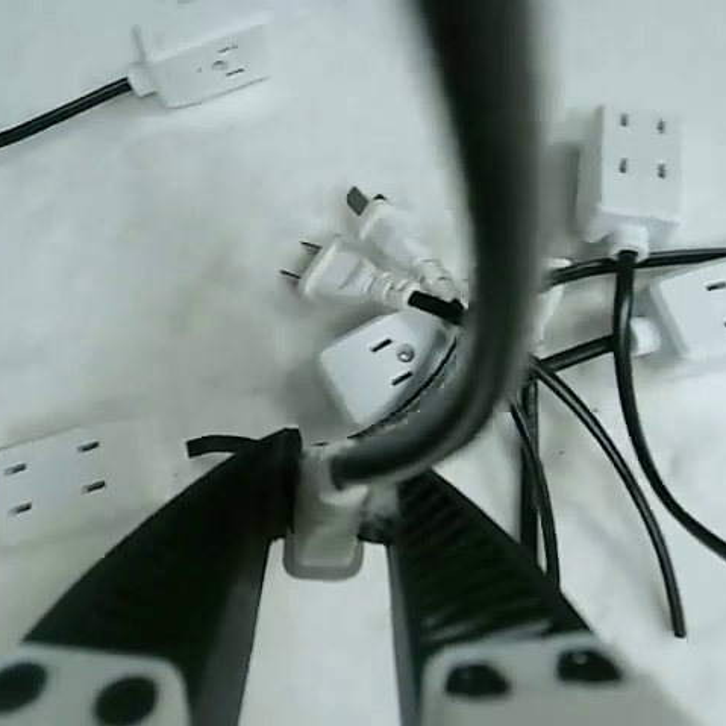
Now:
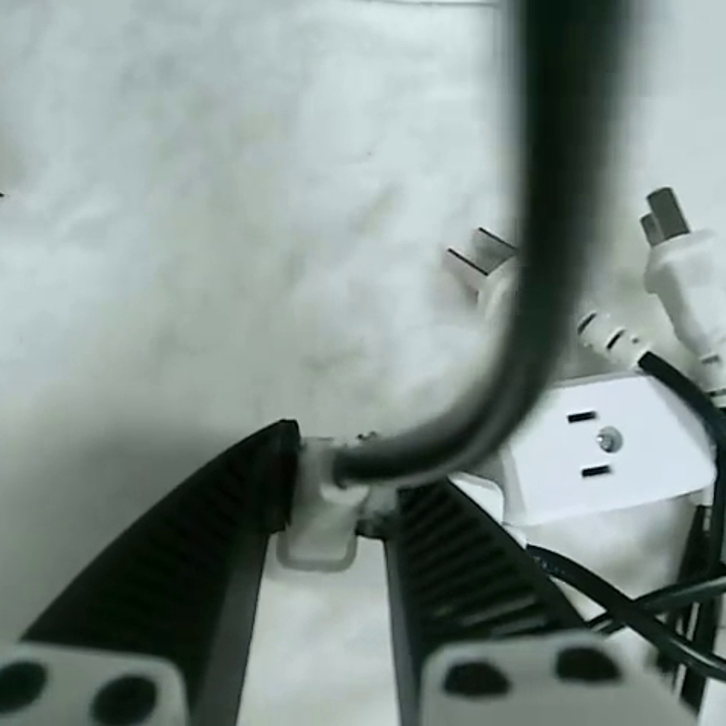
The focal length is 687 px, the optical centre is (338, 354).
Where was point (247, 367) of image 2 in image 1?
[194, 401]
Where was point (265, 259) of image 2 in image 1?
[186, 324]
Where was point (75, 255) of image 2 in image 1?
[55, 368]
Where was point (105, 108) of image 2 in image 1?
[48, 262]
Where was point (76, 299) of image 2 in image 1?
[65, 397]
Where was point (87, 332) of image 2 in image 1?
[78, 416]
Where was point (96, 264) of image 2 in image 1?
[71, 369]
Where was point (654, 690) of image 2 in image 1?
on the gripper
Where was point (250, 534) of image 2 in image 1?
on the gripper
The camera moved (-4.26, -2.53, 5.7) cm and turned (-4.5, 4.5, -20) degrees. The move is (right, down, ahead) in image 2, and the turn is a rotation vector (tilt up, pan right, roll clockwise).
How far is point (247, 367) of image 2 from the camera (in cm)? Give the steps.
In image 1: (194, 401)
Lens distortion: small
Corrected for the turn = (194, 401) rotated by (4.5, -4.5, 20) degrees = (139, 286)
Disparity in x = 139 - 247 = -108 px
Pixels from centre = 139 - 338 = -199 px
Depth = (focal length · move right - pixels from centre · move ahead) / disparity = (687 · (-4.26) - (-199) · 5.7) / (-108) = (-2926.62 - (-1134.3)) / (-108) = -1792.32 / (-108) = 16.6 cm
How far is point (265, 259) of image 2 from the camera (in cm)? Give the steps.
In image 1: (186, 324)
Lens distortion: small
Corrected for the turn = (186, 324) rotated by (4.5, -4.5, 20) degrees = (157, 208)
Disparity in x = 157 - 265 = -108 px
Pixels from centre = 157 - 338 = -181 px
Depth = (focal length · move right - pixels from centre · move ahead) / disparity = (687 · (-4.26) - (-181) · 5.7) / (-108) = (-2926.62 - (-1031.7)) / (-108) = -1894.92 / (-108) = 17.5 cm
